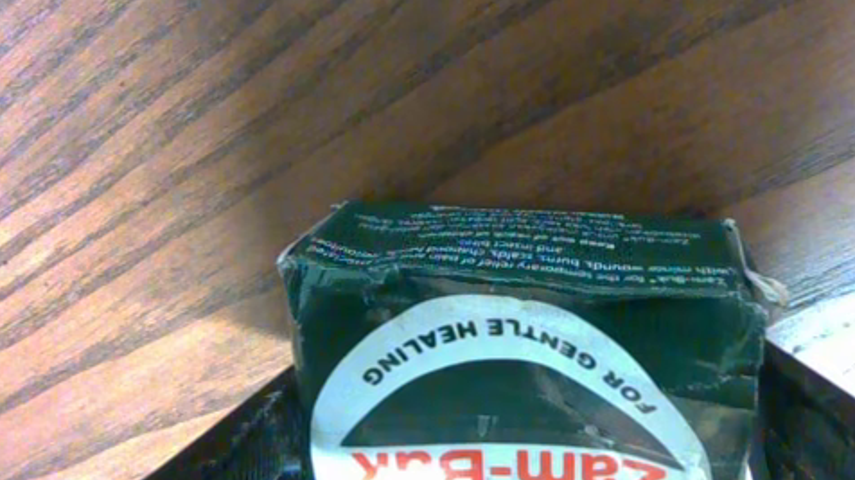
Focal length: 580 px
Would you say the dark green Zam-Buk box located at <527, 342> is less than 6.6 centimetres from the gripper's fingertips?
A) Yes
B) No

A

